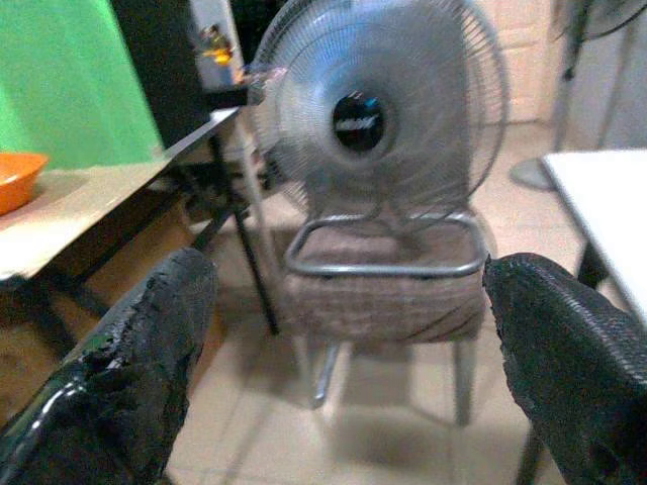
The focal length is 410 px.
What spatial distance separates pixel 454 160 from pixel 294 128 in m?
0.281

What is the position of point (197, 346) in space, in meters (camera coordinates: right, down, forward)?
(-0.026, 0.023, 0.086)

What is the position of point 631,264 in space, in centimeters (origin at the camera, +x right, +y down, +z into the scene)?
(25.9, 2.1, 34.3)

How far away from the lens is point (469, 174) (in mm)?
689

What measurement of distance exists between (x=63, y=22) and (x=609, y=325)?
81.2 centimetres

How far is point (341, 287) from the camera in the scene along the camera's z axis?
2.518ft

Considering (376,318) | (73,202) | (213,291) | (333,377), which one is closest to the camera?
(213,291)

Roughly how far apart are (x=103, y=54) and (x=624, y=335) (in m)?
0.773

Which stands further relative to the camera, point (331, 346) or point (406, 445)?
point (331, 346)

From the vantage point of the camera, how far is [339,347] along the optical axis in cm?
117.1

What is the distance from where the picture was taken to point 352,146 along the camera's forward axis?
688 millimetres

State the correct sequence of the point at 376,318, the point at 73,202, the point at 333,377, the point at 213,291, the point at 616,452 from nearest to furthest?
the point at 616,452 → the point at 213,291 → the point at 73,202 → the point at 376,318 → the point at 333,377

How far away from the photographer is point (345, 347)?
1.165 metres

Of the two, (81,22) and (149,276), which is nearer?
(149,276)

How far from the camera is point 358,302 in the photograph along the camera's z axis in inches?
29.85

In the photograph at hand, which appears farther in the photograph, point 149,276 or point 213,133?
point 213,133

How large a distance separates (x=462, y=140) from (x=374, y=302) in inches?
12.46

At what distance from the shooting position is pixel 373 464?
851mm

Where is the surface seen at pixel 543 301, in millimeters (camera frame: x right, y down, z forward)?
(40, 11, 75)

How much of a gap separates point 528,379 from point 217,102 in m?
0.982

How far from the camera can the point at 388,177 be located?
2.406ft

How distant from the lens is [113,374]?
0.198 feet
